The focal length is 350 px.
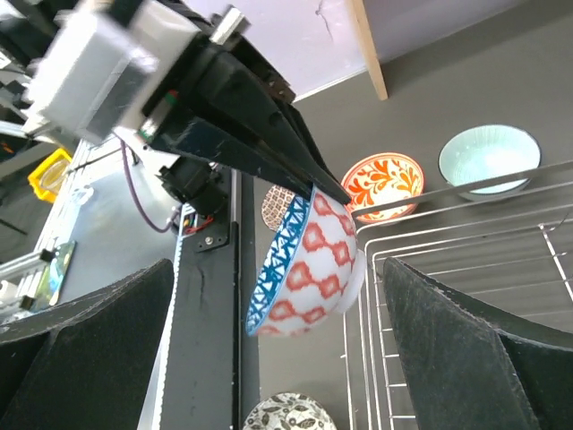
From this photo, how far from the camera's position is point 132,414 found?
11.1 centimetres

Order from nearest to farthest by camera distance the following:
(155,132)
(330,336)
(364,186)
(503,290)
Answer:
1. (155,132)
2. (503,290)
3. (330,336)
4. (364,186)

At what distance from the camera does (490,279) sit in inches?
16.10

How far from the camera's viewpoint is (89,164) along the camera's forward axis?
3.320ft

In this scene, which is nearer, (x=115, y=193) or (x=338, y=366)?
(x=338, y=366)

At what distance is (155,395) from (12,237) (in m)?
2.724

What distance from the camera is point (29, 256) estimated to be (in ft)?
2.668

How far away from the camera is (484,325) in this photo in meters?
0.078

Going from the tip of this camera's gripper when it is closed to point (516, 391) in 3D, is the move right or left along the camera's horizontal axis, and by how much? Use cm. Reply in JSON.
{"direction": "right", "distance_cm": 4.5}

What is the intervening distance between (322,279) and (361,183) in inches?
13.62

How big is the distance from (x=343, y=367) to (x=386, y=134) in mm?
384

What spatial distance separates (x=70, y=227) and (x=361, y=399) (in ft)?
2.602

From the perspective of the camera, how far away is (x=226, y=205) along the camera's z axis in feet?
2.166

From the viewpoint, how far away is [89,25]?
0.347 feet

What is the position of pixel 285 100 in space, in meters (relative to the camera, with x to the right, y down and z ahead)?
(-0.001, -0.076, 0.227)

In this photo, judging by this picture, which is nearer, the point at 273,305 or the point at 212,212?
the point at 273,305

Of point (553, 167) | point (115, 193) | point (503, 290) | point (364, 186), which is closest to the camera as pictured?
point (553, 167)

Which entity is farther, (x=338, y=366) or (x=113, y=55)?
(x=338, y=366)

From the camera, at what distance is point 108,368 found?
3.79 inches

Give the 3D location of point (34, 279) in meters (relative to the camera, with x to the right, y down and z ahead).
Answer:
(-0.576, 0.141, 0.793)

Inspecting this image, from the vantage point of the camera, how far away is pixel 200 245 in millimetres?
635

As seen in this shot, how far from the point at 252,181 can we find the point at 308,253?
0.509 m

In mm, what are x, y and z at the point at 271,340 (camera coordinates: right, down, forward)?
(-20, 170, 486)

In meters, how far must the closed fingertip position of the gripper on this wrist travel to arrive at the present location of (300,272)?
0.049

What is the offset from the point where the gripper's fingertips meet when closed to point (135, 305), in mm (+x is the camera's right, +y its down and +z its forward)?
(-45, 8, -36)

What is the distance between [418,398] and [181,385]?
47.2 centimetres

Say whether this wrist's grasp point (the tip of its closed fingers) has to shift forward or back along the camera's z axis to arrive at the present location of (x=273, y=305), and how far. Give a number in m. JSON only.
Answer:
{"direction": "forward", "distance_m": 0.048}
